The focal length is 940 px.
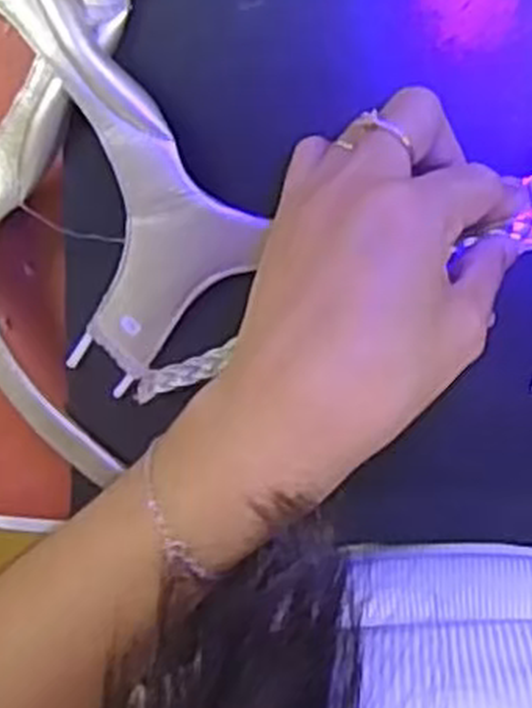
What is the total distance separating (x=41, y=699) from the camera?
304 millimetres

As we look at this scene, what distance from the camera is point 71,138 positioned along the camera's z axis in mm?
348

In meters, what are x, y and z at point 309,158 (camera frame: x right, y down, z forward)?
(0.015, -0.067, 0.315)

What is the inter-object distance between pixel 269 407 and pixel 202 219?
0.10 metres

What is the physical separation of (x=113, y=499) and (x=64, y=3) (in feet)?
0.56

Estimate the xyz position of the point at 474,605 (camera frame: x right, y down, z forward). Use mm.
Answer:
(71, 84, 327)

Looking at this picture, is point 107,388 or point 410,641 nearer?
point 410,641

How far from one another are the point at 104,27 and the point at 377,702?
23.6 centimetres

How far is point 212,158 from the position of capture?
1.113 feet

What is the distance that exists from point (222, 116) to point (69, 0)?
6.8 centimetres

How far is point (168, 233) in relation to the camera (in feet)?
1.14

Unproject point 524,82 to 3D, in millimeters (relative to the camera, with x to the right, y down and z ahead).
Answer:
(94, -98, 328)

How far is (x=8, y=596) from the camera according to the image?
1.071 ft

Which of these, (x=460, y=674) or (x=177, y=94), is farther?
(x=177, y=94)

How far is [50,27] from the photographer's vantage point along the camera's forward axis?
1.071 ft

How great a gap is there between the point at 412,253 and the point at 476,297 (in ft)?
0.13

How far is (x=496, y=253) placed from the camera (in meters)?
0.32

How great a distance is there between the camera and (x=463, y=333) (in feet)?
0.95

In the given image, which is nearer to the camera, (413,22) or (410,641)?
(410,641)

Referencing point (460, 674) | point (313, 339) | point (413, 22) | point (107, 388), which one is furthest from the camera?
point (107, 388)

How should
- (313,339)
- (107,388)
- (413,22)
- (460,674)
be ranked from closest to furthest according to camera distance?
(460,674) < (313,339) < (413,22) < (107,388)

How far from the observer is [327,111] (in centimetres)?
33.9

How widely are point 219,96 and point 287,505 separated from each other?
14.9cm
